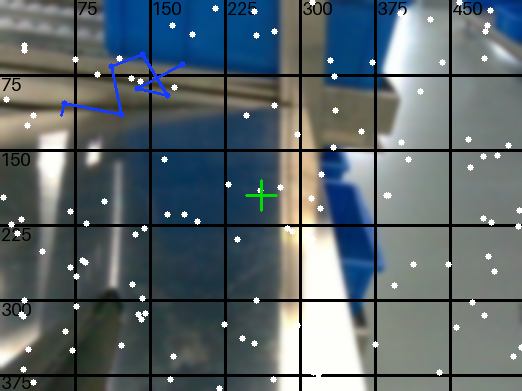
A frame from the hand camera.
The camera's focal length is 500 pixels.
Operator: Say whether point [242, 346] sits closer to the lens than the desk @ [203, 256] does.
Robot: Yes
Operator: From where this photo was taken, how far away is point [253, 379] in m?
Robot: 0.329
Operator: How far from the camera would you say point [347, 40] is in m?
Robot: 0.779
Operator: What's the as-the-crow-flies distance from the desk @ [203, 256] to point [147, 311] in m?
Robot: 0.077
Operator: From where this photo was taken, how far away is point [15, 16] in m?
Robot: 1.035
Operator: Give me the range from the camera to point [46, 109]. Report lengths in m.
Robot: 0.776
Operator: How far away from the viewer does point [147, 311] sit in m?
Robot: 0.385
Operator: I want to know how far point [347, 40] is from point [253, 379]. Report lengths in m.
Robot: 0.596
